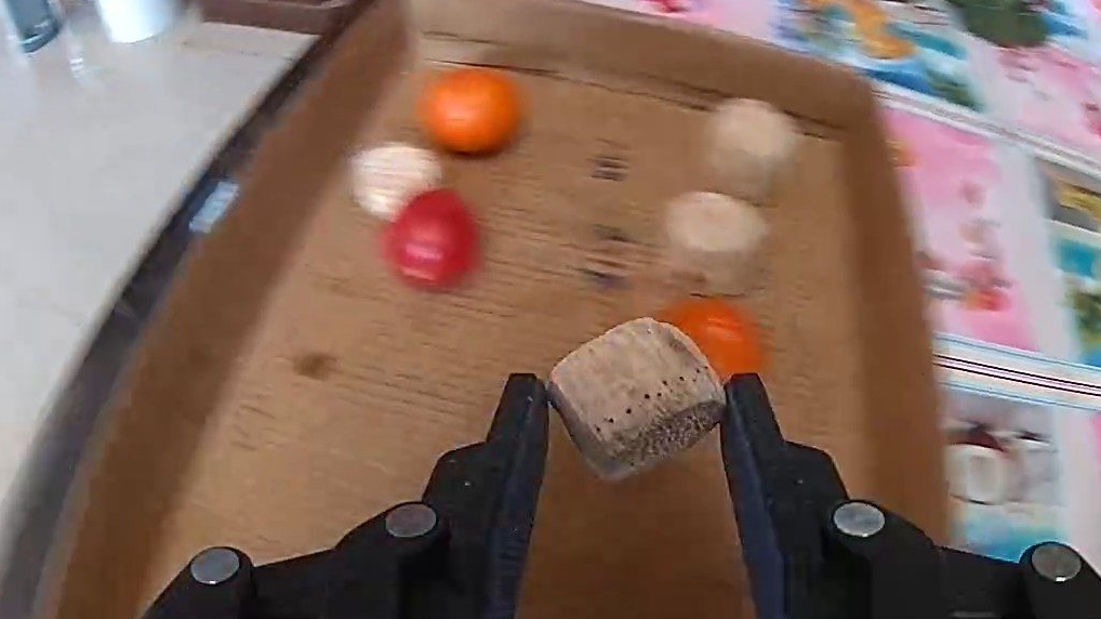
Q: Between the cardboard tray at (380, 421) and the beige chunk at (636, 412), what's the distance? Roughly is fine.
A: 0.10 metres
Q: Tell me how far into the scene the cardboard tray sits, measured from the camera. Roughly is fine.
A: 0.17 metres
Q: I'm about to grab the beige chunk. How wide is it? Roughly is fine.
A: 0.03 metres
